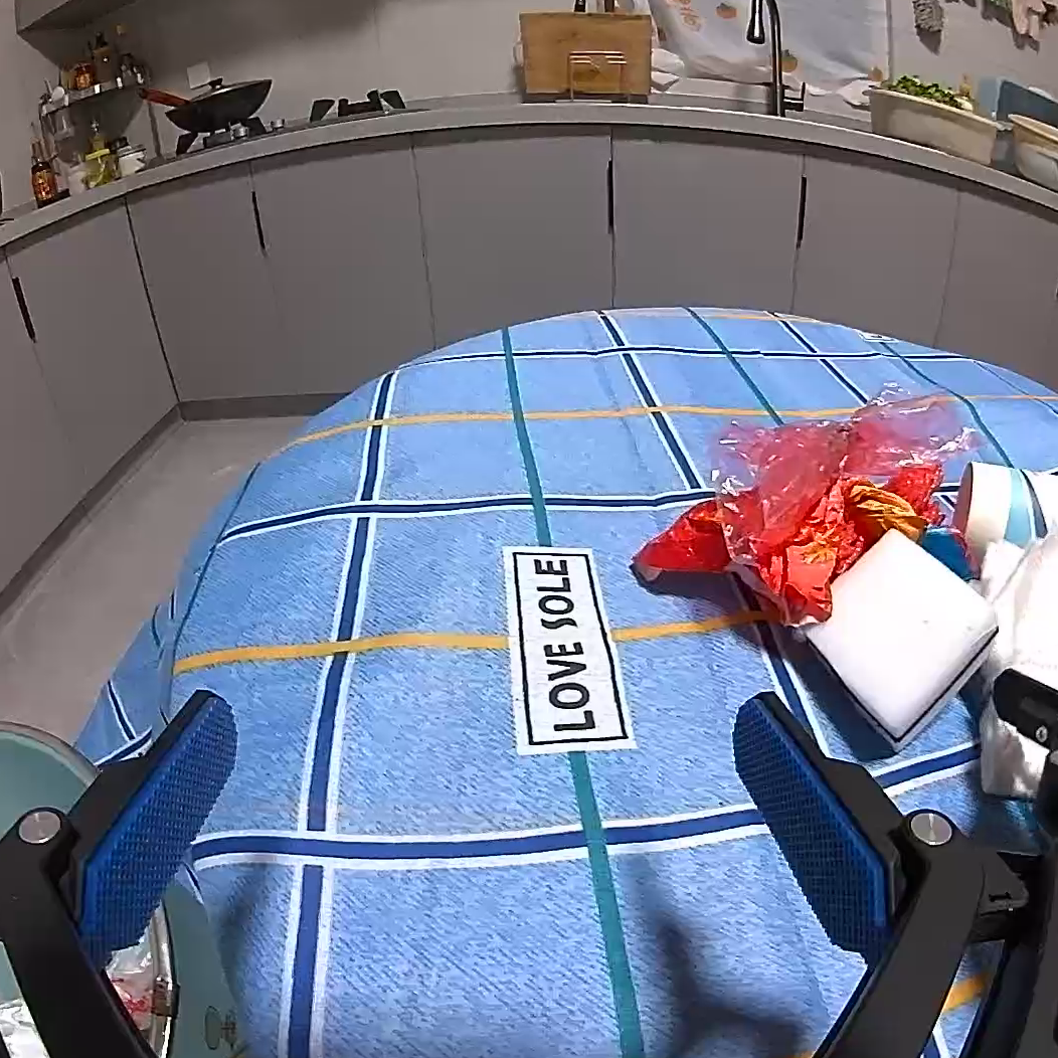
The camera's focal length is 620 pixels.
Viewed from the camera, which direction does the wok at <232, 102> move if it trades places with the white label at <562, 656>: left or right?
right
From the viewpoint of someone facing the lens, which side is the white label at <562, 656> on when compared to the wok at <232, 102>, left or right?
left
With equal real widths, which would appear narrower in the image: the white label at <562, 656> or the wok at <232, 102>?
the wok
Assuming identical actual sizes, which would cover fewer pixels: the wok at <232, 102> or the white label at <562, 656>?
the wok
